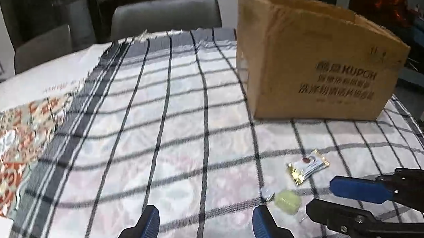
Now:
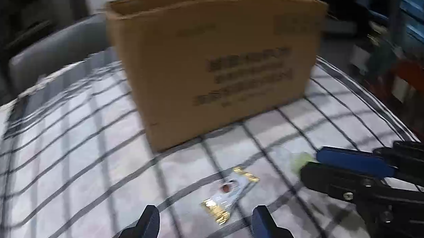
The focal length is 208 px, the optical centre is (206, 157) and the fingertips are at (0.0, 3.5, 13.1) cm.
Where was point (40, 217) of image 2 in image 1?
[126, 137]
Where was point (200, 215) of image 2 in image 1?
[280, 174]
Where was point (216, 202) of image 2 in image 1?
[296, 167]
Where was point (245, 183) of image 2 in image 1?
[320, 162]
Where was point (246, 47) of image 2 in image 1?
[346, 61]
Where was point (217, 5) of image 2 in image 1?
[338, 23]
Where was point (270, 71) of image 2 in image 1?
[358, 88]
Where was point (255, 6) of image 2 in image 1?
[359, 32]
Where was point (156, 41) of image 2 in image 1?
[293, 32]
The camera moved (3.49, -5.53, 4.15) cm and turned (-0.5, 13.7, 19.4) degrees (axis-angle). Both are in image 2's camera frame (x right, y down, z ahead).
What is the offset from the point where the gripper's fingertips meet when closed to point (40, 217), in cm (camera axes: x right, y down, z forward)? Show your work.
Match in image 1: (126, 137)
Lens distortion: too large to triangulate
Depth by eye ≈ 18.3 cm
Right of the camera ≈ -19.9 cm
Down from the camera ≈ 7.2 cm
From the fingertips = (right, down, depth) − fingertips = (-19.9, 7.2, 18.3) − (0.0, 3.5, 13.1) = (-19.9, 3.7, 5.2) cm
Would closing now pinch that exact spot? no
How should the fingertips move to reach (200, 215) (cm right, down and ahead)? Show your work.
Match in image 1: (280, 174)
Lens distortion: small
Corrected for the turn = (280, 174) rotated by (0.5, -13.7, -19.4) degrees = (229, 155)
Disparity in y = 155 − 215 = -60 px
Pixels from centre = 155 − 157 = -2 px
Depth = (focal length × move down − pixels from centre × move ahead) / disparity = (208 × (-5.53) − (-2) × 4.15) / (-60) = (-1150.24 − (-8.3)) / (-60) = -1141.94 / (-60) = 19.0 cm
Right of the camera ≈ -0.6 cm
Down from the camera ≈ 5.5 cm
From the fingertips = (right, down, depth) − fingertips = (-0.6, 5.5, 19.0) − (0.0, 3.5, 13.1) = (-0.6, 2.0, 5.9) cm
Would closing now pinch that exact spot? no
